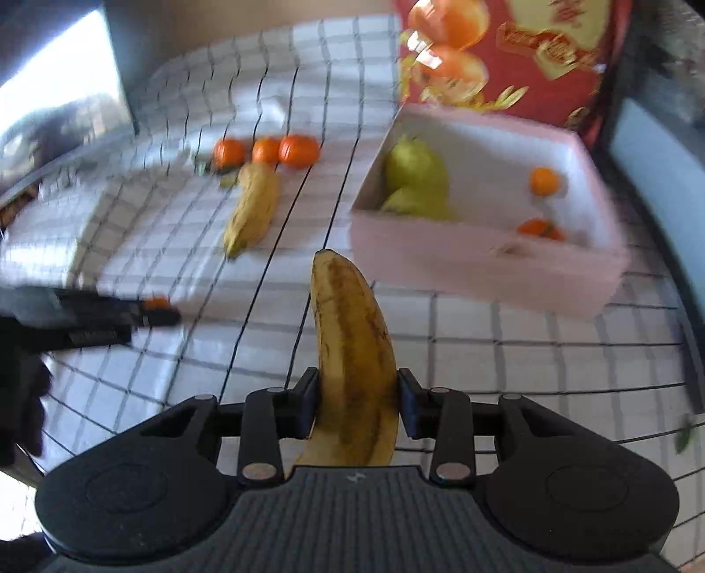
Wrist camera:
Q1. Which one is closer to the lens, the surface at 546,324 or the surface at 277,49, in this image?
A1. The surface at 546,324

Q2. Which one is closer to the lens, the surface at 355,373 or the surface at 214,53, in this image?
A2. The surface at 355,373

Q3. Which one is closer to the lens, the surface at 113,333 or the surface at 490,410, in this image?
A3. The surface at 490,410

Q4. How far does the surface at 251,39 lie from the point of view of this shot?
A4. About 35.9cm

